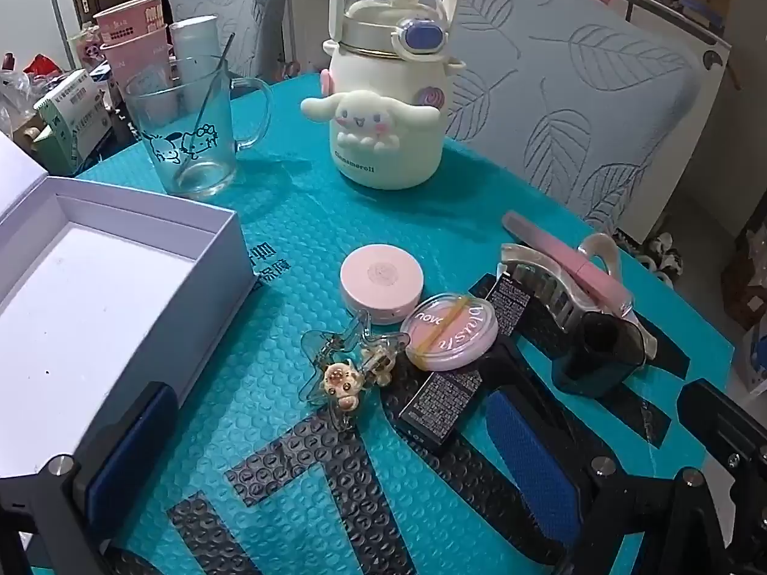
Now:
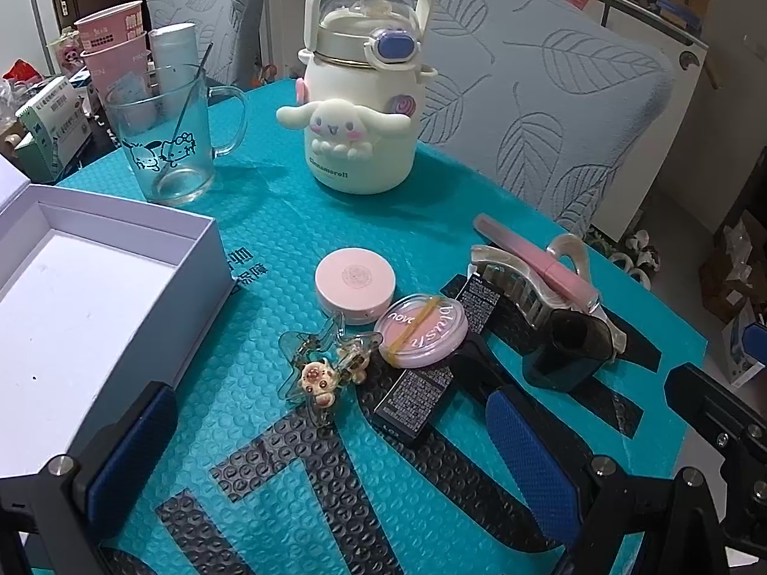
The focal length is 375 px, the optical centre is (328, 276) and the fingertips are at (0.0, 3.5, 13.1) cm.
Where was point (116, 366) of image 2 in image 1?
[130, 362]
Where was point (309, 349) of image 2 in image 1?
[333, 349]
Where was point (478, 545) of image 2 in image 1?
[500, 556]
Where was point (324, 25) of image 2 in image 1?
[350, 15]
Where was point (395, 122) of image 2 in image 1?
[424, 115]
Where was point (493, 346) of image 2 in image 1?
[523, 349]
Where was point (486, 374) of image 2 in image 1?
[516, 378]
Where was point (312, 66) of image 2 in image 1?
[337, 57]
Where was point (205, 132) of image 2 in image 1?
[227, 124]
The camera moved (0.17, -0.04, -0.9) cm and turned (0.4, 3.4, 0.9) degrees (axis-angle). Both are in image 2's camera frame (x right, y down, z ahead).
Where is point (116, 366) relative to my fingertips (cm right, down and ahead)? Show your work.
Same point in image 1: (130, 362)
Lens distortion: too large to triangulate
Depth by eye ≈ 15.0 cm
Right of the camera ≈ -9.8 cm
Down from the camera ≈ 4.2 cm
Offset = (right, down, depth) - fingertips = (-9.8, 4.2, 15.0) - (0.0, 3.5, 13.1) = (-9.8, 0.7, 1.9) cm
Would the fingertips close on that exact spot? no
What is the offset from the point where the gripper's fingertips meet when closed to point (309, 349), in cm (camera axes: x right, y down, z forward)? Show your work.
Same point in image 1: (333, 349)
Lens distortion: small
Corrected for the turn = (333, 349) rotated by (-0.4, -3.4, -0.9) degrees = (312, 352)
Shift in x = 312 - 309 = 3 px, too small to triangulate
Depth by eye ≈ 19.2 cm
Right of the camera = (x - centre x) × depth / focal length = (309 - 328) × 19.2 / 375 = -1.0 cm
Down from the camera = (y - centre y) × depth / focal length = (349 - 276) × 19.2 / 375 = 3.7 cm
Offset = (right, down, depth) - fingertips = (-1.0, 3.7, 19.2) - (0.0, 3.5, 13.1) = (-1.0, 0.2, 6.1) cm
Would the fingertips close on that exact spot? no
